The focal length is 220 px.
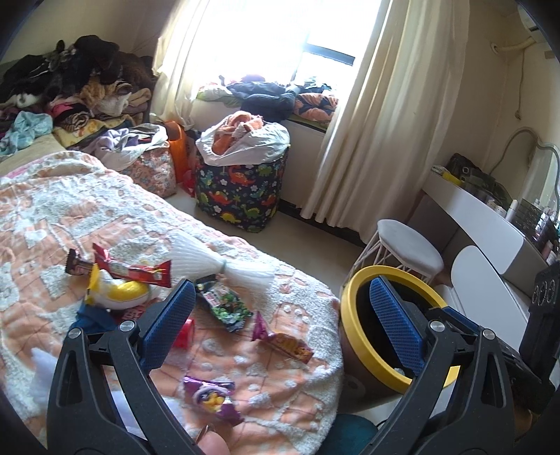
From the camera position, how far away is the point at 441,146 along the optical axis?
3.298 ft

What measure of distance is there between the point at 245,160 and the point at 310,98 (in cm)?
66.9

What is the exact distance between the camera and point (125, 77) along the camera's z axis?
0.96m

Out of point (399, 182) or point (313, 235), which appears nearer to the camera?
point (399, 182)

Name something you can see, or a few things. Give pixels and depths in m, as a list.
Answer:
- yellow-rimmed bin (354, 336): 0.232 m

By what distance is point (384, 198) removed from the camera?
1193mm

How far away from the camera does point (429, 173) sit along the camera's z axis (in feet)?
3.54

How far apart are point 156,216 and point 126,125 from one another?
4.585ft

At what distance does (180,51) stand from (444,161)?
1955 millimetres

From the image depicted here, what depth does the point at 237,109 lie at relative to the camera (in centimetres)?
135.4

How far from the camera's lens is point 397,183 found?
1105 mm

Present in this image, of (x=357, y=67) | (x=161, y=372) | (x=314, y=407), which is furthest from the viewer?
(x=357, y=67)

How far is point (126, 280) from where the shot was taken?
0.17 m

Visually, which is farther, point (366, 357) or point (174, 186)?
point (174, 186)

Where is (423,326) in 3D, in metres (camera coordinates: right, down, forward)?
(0.057, 0.041, 0.064)

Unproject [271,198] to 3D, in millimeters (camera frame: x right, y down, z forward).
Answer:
(-44, -137, 1218)

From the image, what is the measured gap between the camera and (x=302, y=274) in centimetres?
35.0

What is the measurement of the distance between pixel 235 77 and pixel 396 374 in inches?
80.78
